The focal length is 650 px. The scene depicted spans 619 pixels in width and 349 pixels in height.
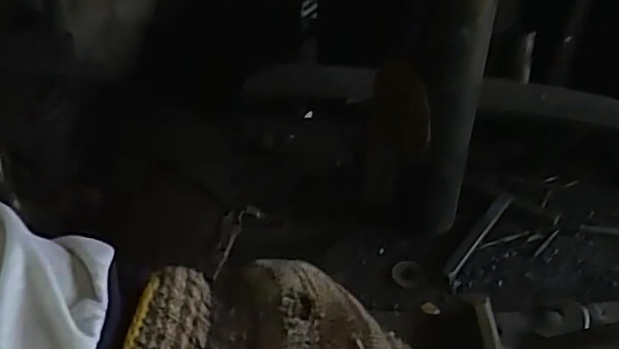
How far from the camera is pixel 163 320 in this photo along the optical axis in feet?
0.843

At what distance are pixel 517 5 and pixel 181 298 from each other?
1.757 feet

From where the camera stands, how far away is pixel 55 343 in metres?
0.244

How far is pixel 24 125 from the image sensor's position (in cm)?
175.5

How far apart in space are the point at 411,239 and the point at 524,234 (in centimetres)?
9.7

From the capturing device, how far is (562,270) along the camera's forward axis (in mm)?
521

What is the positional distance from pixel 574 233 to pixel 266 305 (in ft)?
1.195

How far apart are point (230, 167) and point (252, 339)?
1654 mm

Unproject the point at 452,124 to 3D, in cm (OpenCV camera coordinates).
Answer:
(10.3, -3.6, 46.6)

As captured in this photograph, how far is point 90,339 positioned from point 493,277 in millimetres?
351

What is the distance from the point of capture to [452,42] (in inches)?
17.17

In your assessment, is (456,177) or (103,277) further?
(456,177)

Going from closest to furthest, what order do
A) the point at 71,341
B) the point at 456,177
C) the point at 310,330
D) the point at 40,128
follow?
the point at 71,341
the point at 310,330
the point at 456,177
the point at 40,128

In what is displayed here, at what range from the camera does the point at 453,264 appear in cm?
50.7

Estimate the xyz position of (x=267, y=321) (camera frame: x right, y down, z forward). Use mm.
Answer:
(-18, 62, 273)

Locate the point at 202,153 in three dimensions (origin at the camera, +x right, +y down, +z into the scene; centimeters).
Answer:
(-31.1, -6.0, 188.1)

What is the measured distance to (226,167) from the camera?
190.7 cm

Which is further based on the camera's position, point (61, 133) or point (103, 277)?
point (61, 133)

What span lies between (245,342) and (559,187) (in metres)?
0.427

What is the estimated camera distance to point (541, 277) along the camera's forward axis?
0.516 m

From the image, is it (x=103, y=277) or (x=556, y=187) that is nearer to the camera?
(x=103, y=277)

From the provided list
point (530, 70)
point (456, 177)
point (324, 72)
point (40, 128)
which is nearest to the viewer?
point (456, 177)

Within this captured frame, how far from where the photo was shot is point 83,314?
0.823 feet
